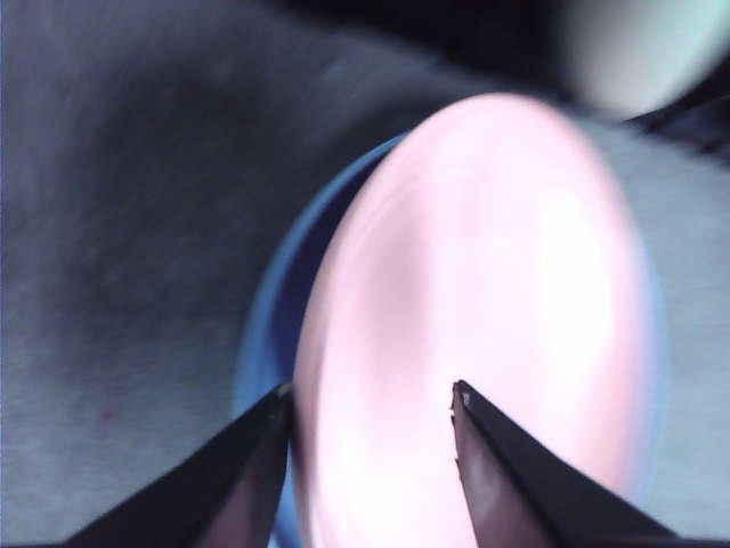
- How far back from the lens is point (551, 336)?
A. 477mm
B. 164mm
C. 335mm
D. 235mm
- D
- How far away does point (324, 337) sit from the point where this was shot?
A. 83mm
B. 133mm
- B
- From the viewpoint of this shot, is point (69, 322) under 70mm away?
A. No
B. Yes
- A
- From where this photo was taken, how far away is point (169, 432)?
A. 169mm
B. 510mm
C. 293mm
D. 886mm
- A
- Roughly how far is point (345, 522) from point (132, 396) in the actual scene?
A. 725mm
B. 77mm
C. 163mm
D. 344mm
- B
- What's the distance from my viewpoint to point (345, 522)?
A. 140mm
B. 208mm
- A
- please estimate depth for point (88, 126)
A. 232mm
B. 160mm
- B
- Is it more than 400mm from the camera to point (132, 396)?
A. Yes
B. No
- B
